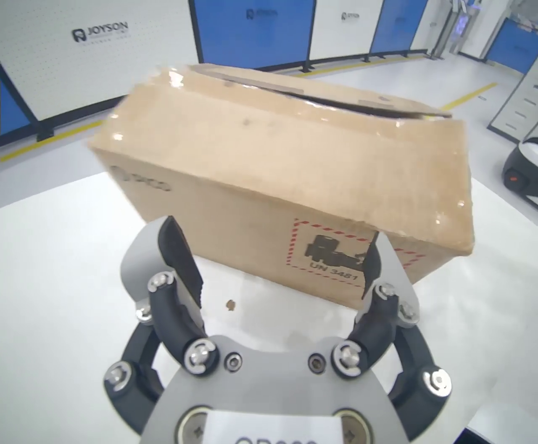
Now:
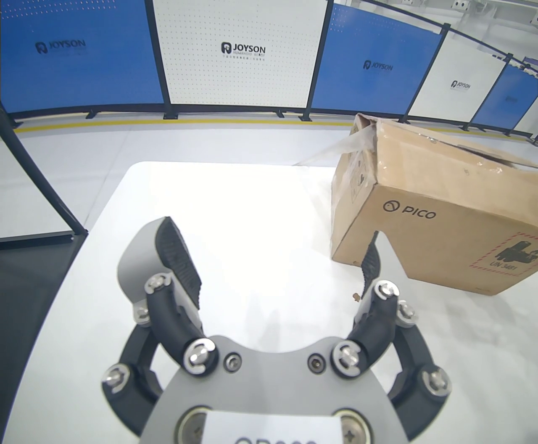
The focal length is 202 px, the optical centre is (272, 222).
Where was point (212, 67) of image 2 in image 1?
[71, 63]
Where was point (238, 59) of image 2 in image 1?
[99, 44]
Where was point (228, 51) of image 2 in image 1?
[83, 38]
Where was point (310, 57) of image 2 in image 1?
[184, 20]
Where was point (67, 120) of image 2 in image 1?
out of view
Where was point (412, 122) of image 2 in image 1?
[317, 66]
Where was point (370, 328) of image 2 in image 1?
on the gripper
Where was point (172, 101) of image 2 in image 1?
[39, 118]
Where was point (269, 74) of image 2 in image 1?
[144, 51]
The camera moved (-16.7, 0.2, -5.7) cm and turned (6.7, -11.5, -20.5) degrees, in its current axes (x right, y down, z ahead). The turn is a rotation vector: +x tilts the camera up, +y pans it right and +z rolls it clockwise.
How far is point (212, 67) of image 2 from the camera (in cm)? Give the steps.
In image 1: (71, 63)
Lens distortion: too large to triangulate
Estimated depth ≈ 178.0 cm
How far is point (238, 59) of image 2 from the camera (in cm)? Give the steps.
In image 1: (99, 44)
Lens distortion: too large to triangulate
Estimated depth ≈ 178.5 cm
